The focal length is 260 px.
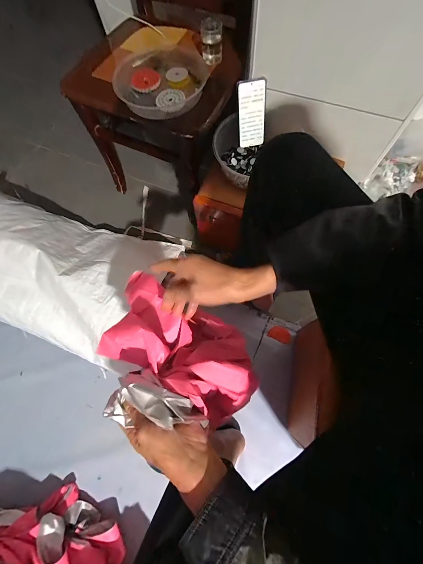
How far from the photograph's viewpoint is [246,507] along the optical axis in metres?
0.279

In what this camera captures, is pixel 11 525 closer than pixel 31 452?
Yes

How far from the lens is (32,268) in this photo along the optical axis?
723 mm

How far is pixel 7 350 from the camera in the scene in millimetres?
850

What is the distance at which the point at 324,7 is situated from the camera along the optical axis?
0.519 m

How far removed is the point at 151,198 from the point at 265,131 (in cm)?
49.9

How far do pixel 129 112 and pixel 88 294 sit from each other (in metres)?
0.485

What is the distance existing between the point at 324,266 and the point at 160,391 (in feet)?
1.024

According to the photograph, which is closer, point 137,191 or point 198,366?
point 198,366

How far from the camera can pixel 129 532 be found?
673 millimetres

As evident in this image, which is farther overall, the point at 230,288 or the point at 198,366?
the point at 198,366

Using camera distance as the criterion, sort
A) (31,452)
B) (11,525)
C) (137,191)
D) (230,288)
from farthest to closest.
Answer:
(137,191) → (31,452) → (11,525) → (230,288)

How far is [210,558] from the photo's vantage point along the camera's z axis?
0.820 feet

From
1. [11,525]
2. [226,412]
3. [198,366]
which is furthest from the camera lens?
[11,525]

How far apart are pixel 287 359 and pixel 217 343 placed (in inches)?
15.34

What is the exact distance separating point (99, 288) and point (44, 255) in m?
0.180

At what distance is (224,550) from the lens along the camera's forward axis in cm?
25.4

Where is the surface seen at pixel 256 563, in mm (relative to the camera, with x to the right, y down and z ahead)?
(44, 272, 247)

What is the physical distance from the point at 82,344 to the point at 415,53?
50.53 inches

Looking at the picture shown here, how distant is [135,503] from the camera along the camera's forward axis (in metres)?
0.699

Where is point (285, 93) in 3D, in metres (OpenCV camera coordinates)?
(0.190, -0.484, 0.654)

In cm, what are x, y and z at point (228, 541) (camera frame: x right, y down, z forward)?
(1.7, 26.2, 25.8)

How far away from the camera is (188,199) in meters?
1.010
